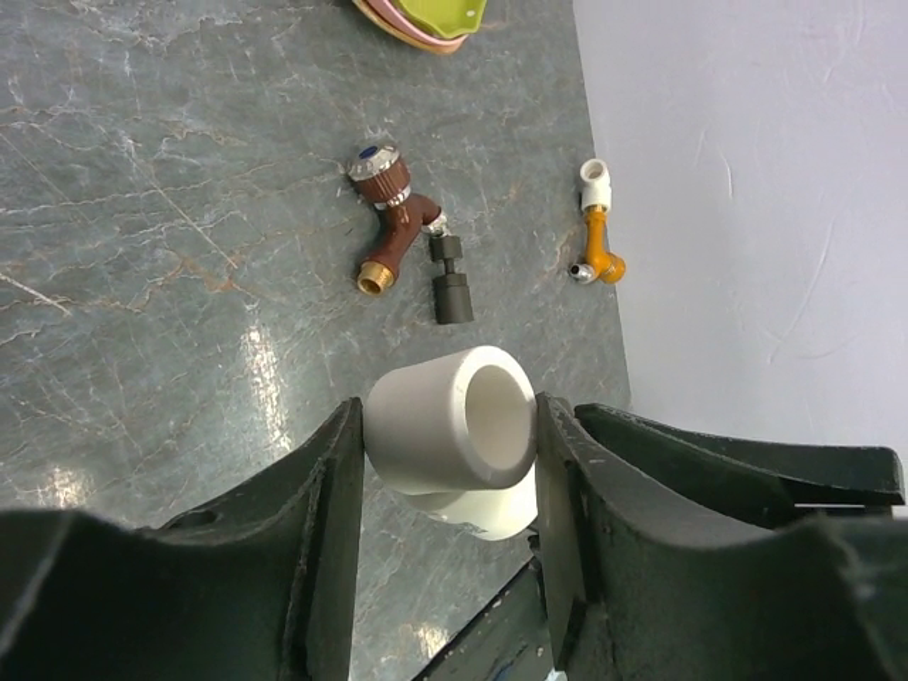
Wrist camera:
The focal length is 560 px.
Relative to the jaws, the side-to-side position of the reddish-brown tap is 5cm to the left.
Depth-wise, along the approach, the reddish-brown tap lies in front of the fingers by 24cm.
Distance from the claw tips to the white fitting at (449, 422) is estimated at 3cm.
